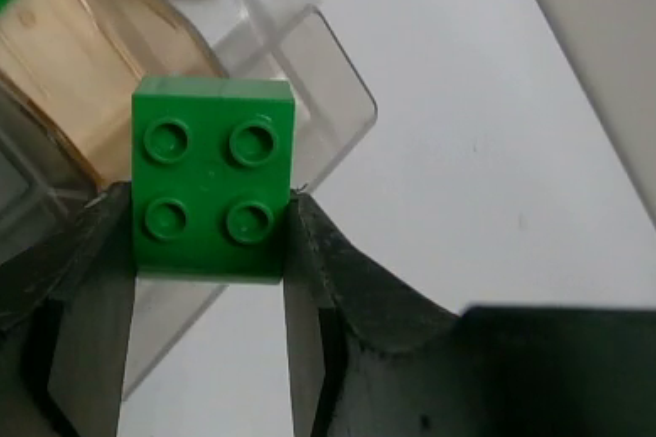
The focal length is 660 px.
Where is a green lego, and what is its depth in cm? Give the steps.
Location: (211, 157)
Opposite edges: (213, 80), (213, 277)
Size in the image = 277 - 80 = 197 px
Physical size ≈ 4.1 cm
Distance = focal length × physical size / size in the image = 660 × 4.1 / 197 = 13.7 cm
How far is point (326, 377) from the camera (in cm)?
7.0
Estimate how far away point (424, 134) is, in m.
0.484
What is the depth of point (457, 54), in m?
0.508
